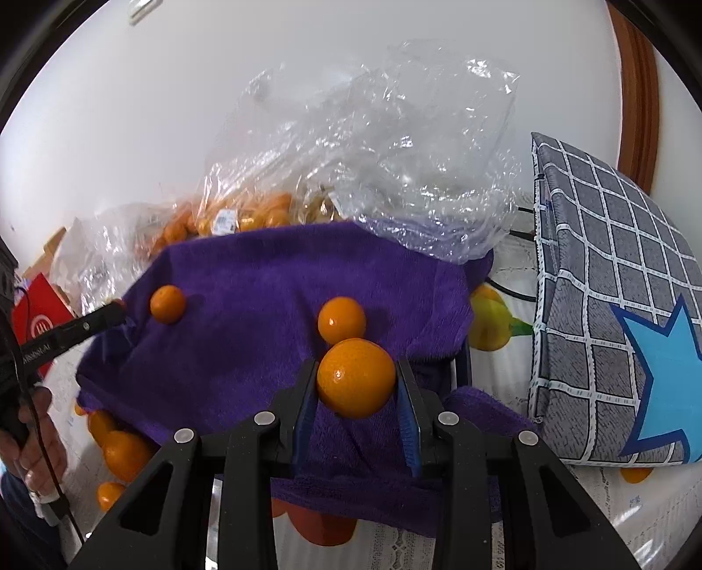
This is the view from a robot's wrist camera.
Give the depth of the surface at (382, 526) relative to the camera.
9.9 centimeters
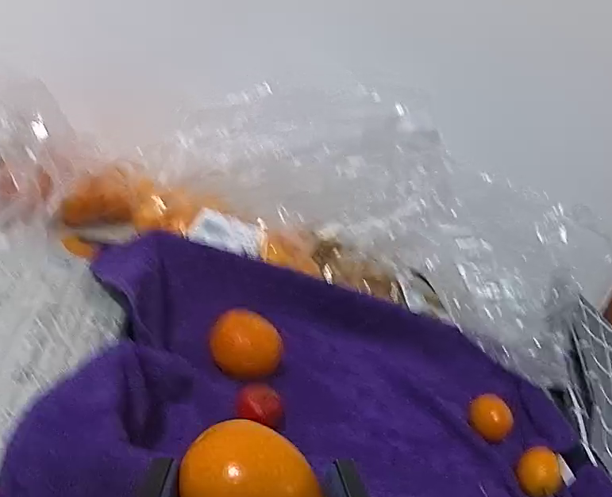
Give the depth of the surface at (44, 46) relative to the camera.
40.9 centimeters
